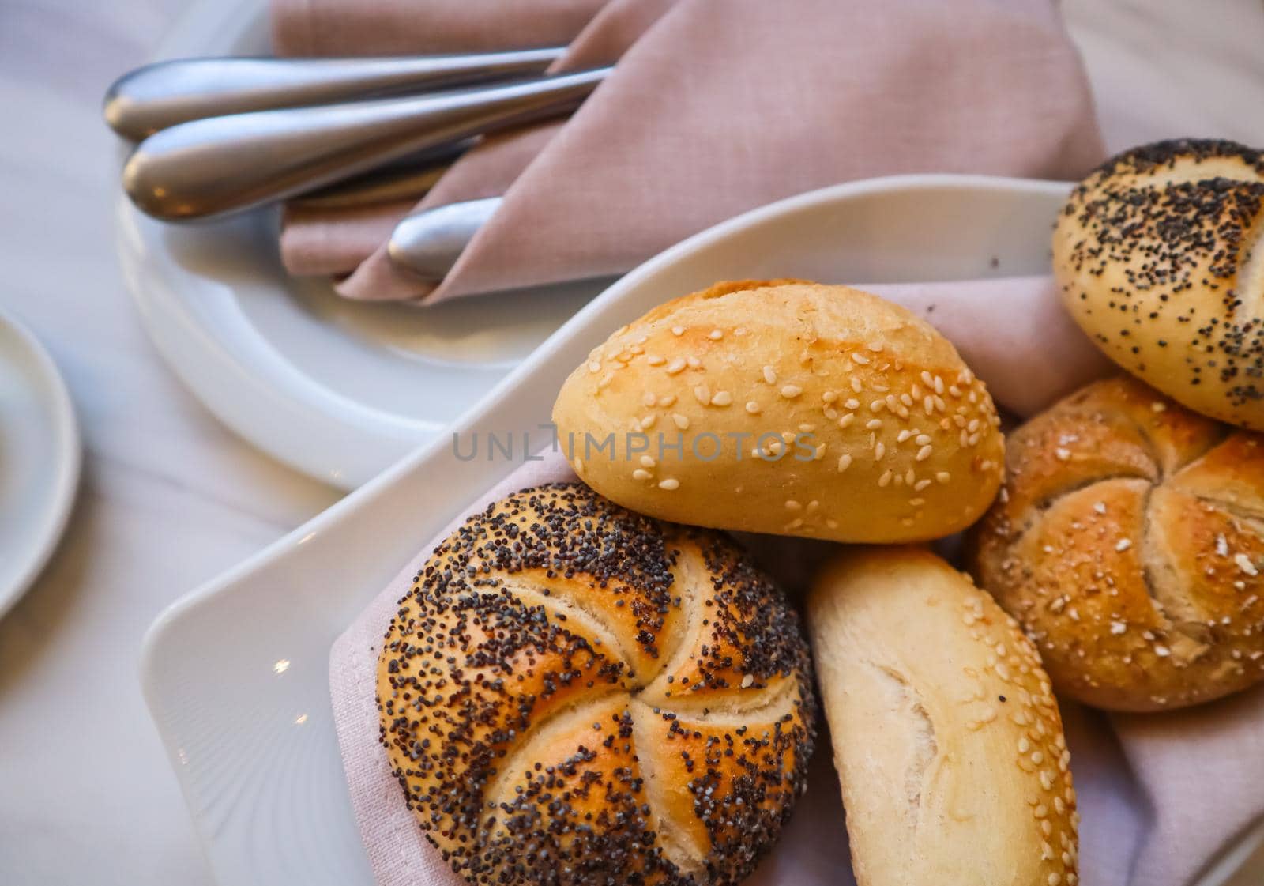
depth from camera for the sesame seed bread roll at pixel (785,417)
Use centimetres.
19.1 centimetres
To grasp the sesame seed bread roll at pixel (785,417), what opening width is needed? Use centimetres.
4.7 centimetres
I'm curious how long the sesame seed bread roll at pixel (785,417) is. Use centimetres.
8.4 centimetres
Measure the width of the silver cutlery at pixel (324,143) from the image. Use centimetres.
1.9 centimetres
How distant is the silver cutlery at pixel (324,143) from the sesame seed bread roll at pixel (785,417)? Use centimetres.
14.2 centimetres
